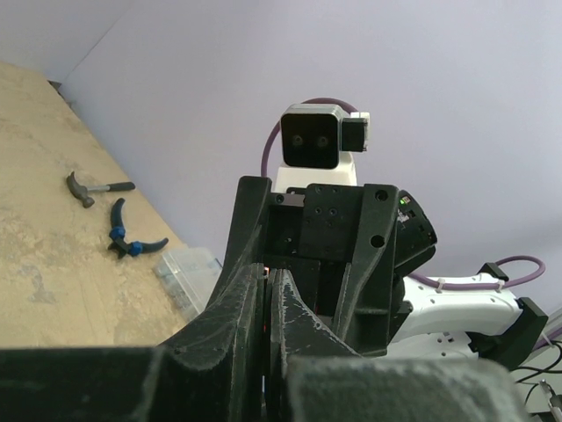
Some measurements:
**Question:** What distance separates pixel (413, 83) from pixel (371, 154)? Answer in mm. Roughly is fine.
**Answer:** 149 mm

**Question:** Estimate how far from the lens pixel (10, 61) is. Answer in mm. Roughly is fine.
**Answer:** 719 mm

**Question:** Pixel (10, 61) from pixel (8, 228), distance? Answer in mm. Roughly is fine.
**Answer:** 439 mm

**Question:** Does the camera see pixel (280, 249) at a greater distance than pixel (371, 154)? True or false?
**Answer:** false

